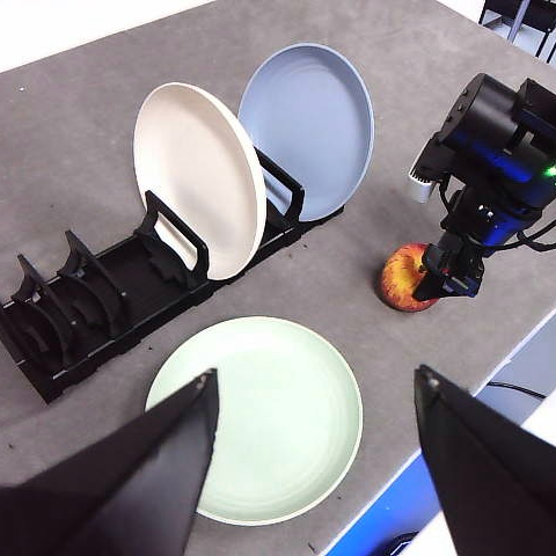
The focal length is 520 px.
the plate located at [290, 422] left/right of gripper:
left
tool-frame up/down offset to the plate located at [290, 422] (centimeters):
down: 23.6
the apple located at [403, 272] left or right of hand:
right
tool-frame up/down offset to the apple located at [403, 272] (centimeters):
down: 11.9
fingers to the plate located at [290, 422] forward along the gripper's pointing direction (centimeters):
31.3
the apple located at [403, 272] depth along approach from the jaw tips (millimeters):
415
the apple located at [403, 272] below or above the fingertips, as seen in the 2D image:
above
